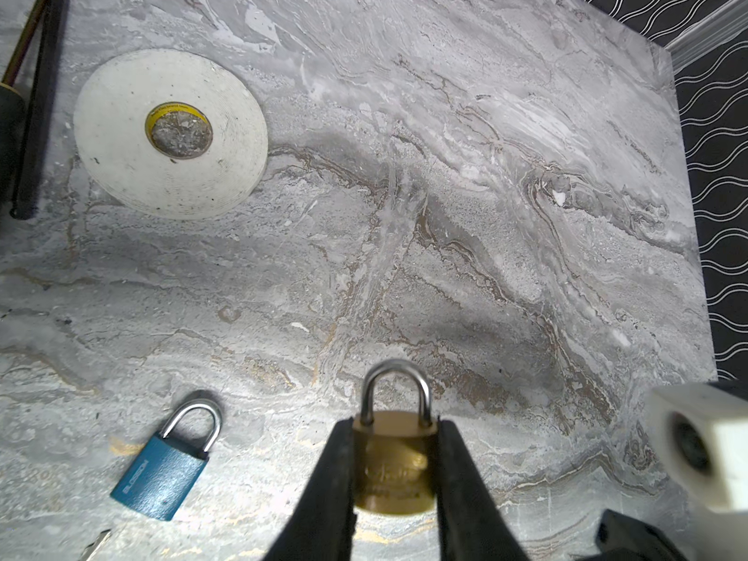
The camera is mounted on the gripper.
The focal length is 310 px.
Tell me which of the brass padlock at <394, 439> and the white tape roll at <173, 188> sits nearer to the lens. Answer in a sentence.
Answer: In the depth comparison of the brass padlock at <394, 439> and the white tape roll at <173, 188>, the closer one is the brass padlock.
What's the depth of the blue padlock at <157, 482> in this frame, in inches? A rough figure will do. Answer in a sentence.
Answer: From the viewpoint of this photo, the blue padlock at <157, 482> is 7 inches away.
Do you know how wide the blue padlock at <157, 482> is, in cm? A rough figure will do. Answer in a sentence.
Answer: Measured across, the blue padlock at <157, 482> comes to 4 centimeters.
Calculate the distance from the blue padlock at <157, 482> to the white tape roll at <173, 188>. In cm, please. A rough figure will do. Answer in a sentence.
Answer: Measured point to point, the blue padlock at <157, 482> and the white tape roll at <173, 188> are 18 centimeters apart.
